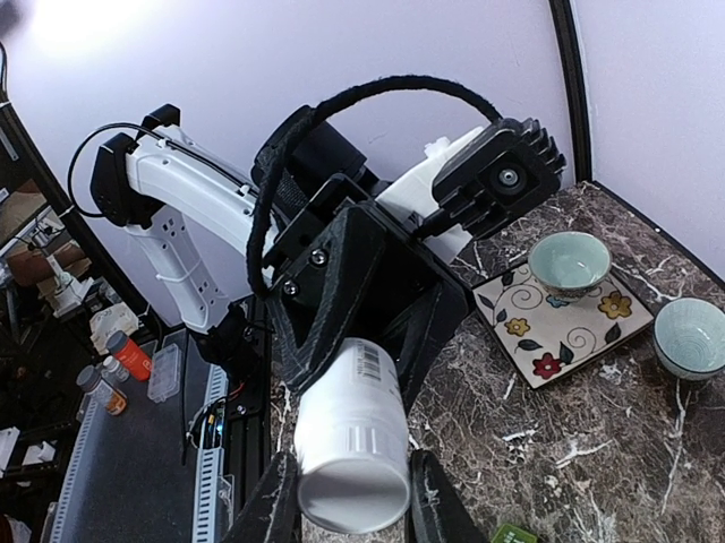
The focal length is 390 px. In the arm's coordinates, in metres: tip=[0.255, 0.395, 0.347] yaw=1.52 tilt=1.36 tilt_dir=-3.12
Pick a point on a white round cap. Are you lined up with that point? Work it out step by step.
White round cap: at (351, 494)
Going straight down, the gripper lands at: (353, 469)
Gap right in the picture ≈ 0.002 m
Gap up in the picture ≈ -0.009 m
Picture right, in the arm's axes = (cos(yaw), sin(yaw)) = (cos(1.52), sin(1.52)) = (0.051, 0.999)
Picture up, in the arm's axes = (-sin(yaw), cos(yaw)) = (-0.999, 0.051)
Move = gap right · picture right + gap up · picture up = 0.002 · (0.051, 0.999) + (-0.009) · (-0.999, 0.051) = (0.009, 0.002) m
Target = tip + move = (0.255, 0.395) + (0.009, 0.002) = (0.264, 0.397) m
Length of the move = √(0.009² + 0.002²) = 0.009 m
Lined up (within 0.02 m)? 0.009 < 0.02, so yes
